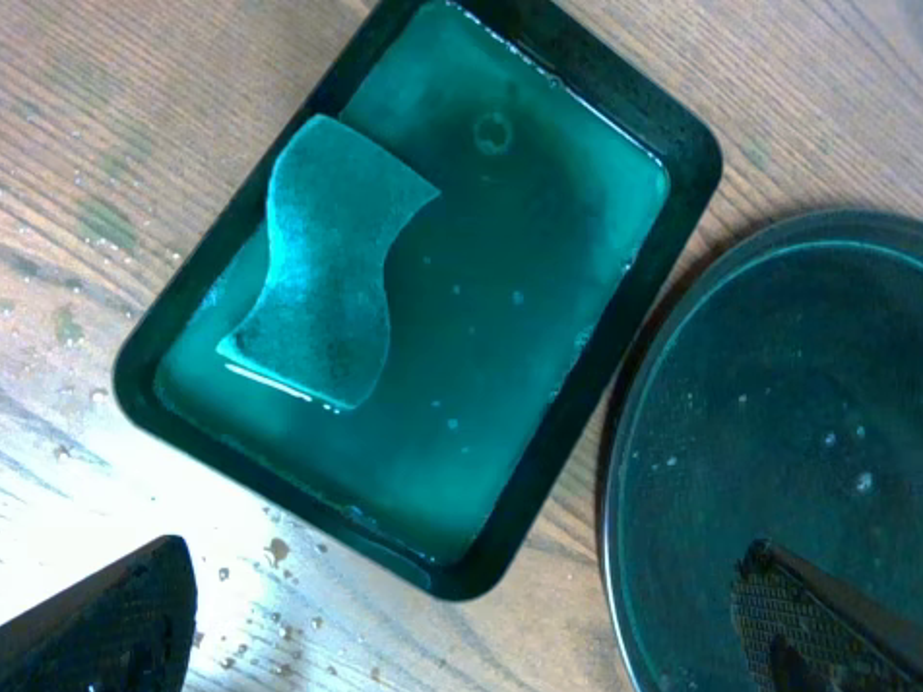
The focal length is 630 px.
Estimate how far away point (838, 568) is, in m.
0.369
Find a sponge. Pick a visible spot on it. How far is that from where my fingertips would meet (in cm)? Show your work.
Where the fingertips would meet: pixel (459, 572), depth ≈ 9.5 cm
Sponge: pixel (348, 194), depth ≈ 27.7 cm
Forward = object depth − fingertip depth = 27.7 − 9.5 = 18.2 cm
Right of the fingertips ≈ -5.1 cm
Down from the fingertips ≈ -10.2 cm
Distance = √(forward² + right² + down²) = √(18.2² + (-5.1)² + (-10.2)²) = 21.5 cm
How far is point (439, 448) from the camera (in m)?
0.313
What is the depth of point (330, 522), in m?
0.284
